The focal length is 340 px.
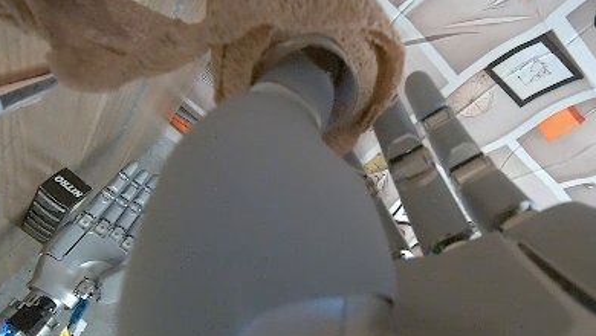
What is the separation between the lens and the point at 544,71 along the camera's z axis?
51.0cm

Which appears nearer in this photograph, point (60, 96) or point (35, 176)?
point (60, 96)

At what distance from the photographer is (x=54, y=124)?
0.383 meters

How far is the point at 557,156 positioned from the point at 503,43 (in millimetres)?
236

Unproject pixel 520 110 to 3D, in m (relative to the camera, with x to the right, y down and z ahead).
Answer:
(0.403, -0.096, 0.566)

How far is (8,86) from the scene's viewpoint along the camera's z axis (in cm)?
26.5

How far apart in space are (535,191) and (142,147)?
0.933 m

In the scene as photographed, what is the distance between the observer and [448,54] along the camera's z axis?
569mm

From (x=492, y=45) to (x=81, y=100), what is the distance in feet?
1.880

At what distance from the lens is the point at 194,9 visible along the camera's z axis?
1.543ft

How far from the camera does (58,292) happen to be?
19.50 inches

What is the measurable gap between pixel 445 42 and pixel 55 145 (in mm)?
571

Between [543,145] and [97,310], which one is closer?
[543,145]

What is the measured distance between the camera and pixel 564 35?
464 mm

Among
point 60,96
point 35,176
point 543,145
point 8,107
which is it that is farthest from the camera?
point 543,145

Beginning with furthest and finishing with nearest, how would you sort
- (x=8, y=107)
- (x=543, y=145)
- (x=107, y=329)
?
1. (x=107, y=329)
2. (x=543, y=145)
3. (x=8, y=107)

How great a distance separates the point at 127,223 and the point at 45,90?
11.62 inches

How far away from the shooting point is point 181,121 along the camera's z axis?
1.021 meters

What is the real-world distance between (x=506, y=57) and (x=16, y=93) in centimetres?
61.4

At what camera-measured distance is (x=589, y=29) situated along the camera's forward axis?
44.7 centimetres

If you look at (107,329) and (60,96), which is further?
(107,329)

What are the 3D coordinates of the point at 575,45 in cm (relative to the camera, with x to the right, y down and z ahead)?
(42.2, -17.2, 46.4)

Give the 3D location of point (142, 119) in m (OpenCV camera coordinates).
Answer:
(-0.292, -0.085, 0.706)
